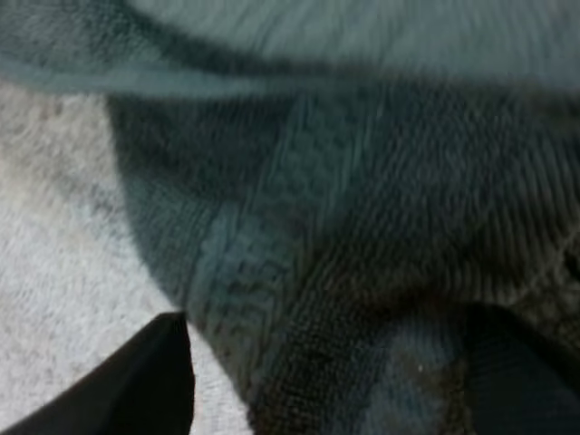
point [369, 235] distance to camera (mm): 135
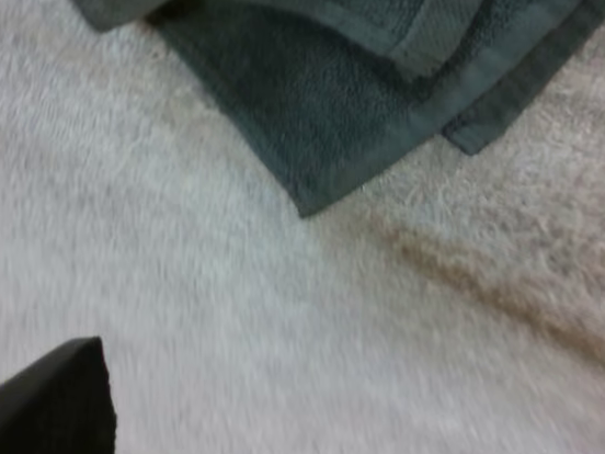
point [333, 214] distance to camera (mm): 284
